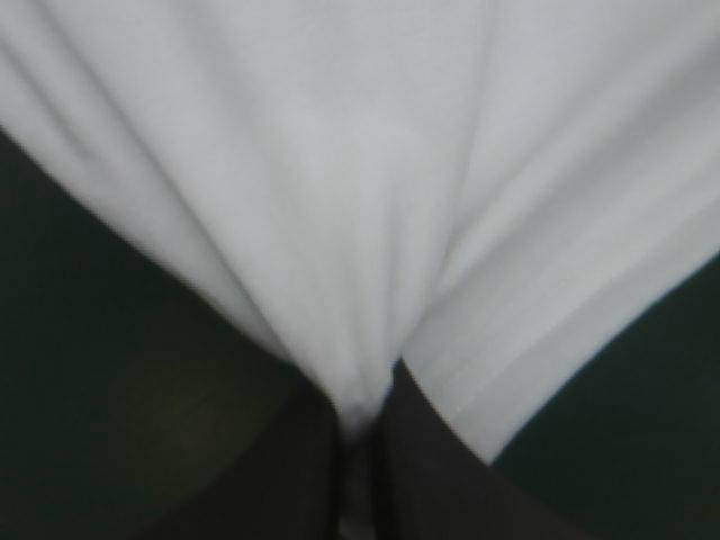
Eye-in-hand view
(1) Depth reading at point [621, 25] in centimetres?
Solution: 18.0 centimeters
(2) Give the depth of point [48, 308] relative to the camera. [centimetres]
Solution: 21.5 centimeters
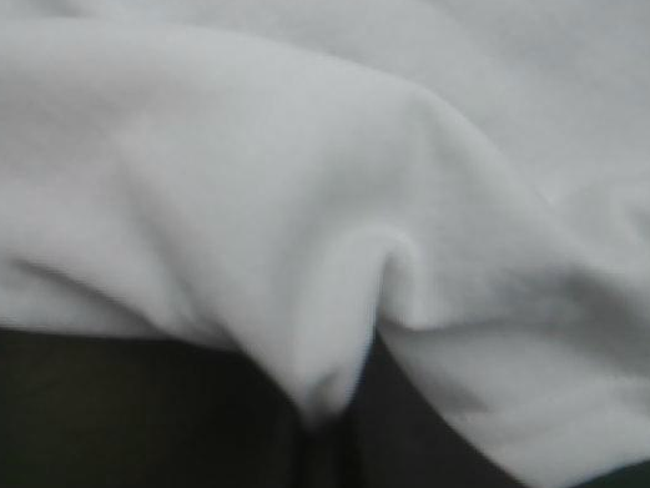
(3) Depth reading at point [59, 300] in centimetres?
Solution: 10.1 centimeters
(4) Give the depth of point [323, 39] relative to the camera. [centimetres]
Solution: 10.6 centimeters
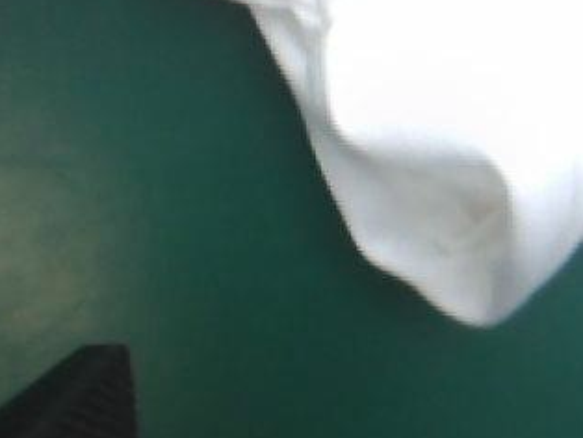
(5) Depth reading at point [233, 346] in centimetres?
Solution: 18.0 centimeters
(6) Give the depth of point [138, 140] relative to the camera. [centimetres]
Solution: 17.2 centimeters
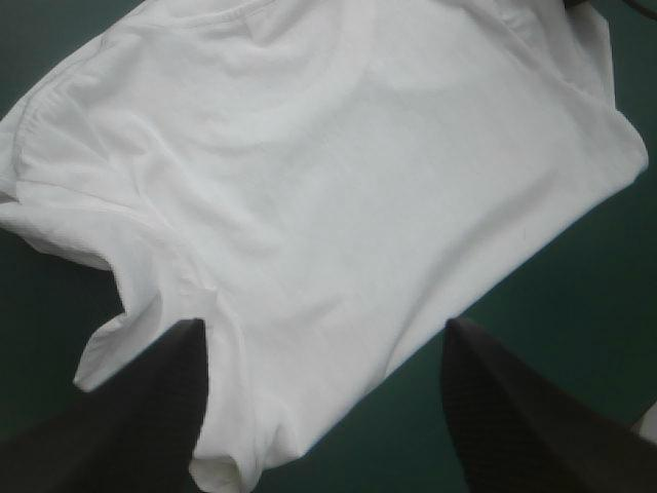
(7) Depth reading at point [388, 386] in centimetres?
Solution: 34.2 centimeters
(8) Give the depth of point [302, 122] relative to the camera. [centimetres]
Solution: 35.2 centimeters
